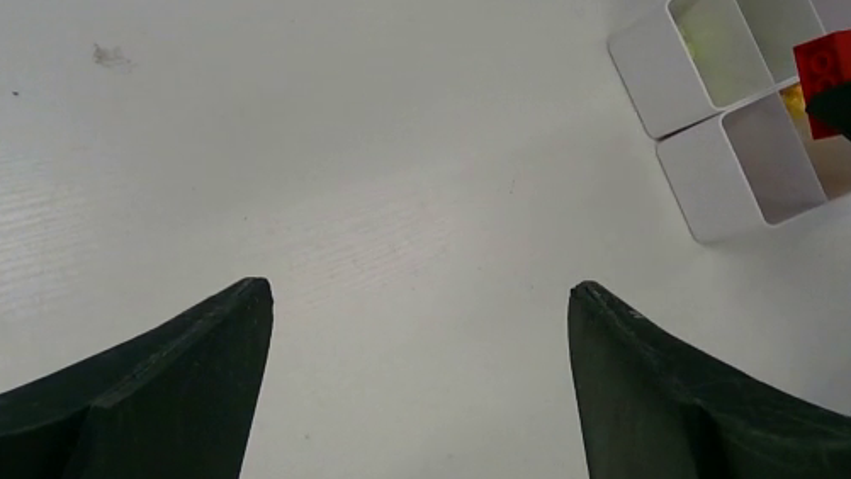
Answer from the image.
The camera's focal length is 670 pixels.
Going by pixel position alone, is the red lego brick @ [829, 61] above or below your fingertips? Above
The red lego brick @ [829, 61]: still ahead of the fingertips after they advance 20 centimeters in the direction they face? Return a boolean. True
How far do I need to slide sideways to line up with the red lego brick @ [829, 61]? Right by 0.246 meters
